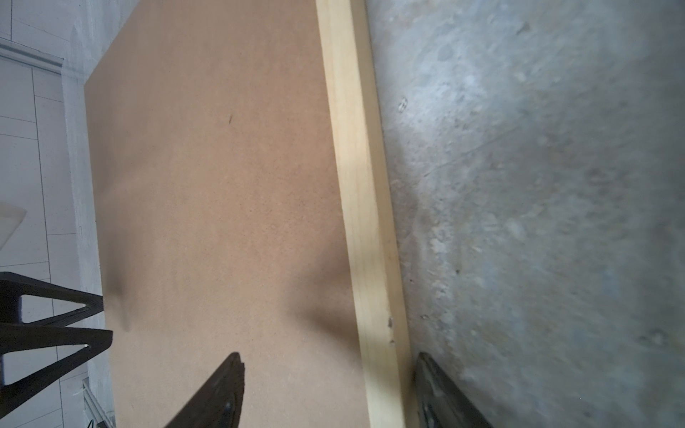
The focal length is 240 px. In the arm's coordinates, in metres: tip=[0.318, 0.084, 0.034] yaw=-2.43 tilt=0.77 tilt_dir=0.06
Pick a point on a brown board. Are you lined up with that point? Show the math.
Brown board: at (224, 263)
Going straight down, the gripper lands at: (354, 346)
Offset right in the image ~ -0.089 m
Offset up in the image ~ 0.029 m
Image right, in the arm's axes = (cos(yaw), sin(yaw)) = (cos(-2.43), sin(-2.43)) = (-0.757, -0.653)
Image up, in the arm's axes = (-sin(yaw), cos(yaw)) = (0.653, -0.757)
Move = offset right * image right + offset up * image up = -0.089 * (-0.757, -0.653) + 0.029 * (0.653, -0.757) = (0.086, 0.036) m
New position = tip + move = (0.318, 0.084) + (0.086, 0.036) = (0.404, 0.120) m
Distance to move = sqrt(0.086**2 + 0.036**2) = 0.093 m
Lined up (within 0.02 m)? 0.093 >= 0.02, so no
